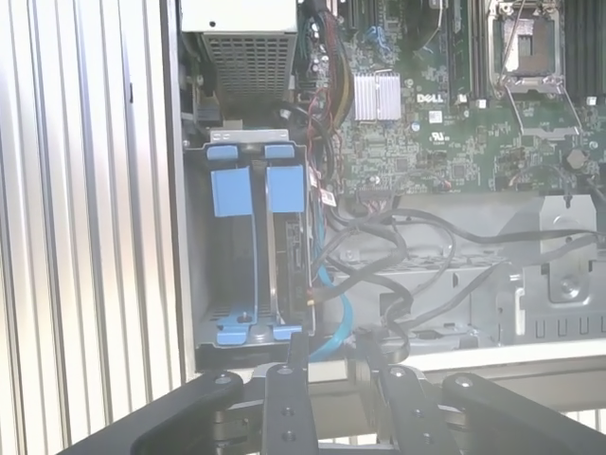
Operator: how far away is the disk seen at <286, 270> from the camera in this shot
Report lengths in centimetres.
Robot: 22.1 centimetres
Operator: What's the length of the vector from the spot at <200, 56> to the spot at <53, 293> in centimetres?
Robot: 26.0 centimetres
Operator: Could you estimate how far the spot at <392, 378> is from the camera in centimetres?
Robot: 11.1 centimetres
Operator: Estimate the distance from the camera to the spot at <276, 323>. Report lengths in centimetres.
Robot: 22.0 centimetres
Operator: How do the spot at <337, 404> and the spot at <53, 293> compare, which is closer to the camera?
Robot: the spot at <337, 404>
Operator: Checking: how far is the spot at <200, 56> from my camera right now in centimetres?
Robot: 22.6 centimetres
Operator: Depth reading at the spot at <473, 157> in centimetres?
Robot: 36.9 centimetres
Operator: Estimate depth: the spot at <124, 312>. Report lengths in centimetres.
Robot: 35.1 centimetres
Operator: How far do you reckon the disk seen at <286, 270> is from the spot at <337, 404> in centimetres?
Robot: 8.0 centimetres
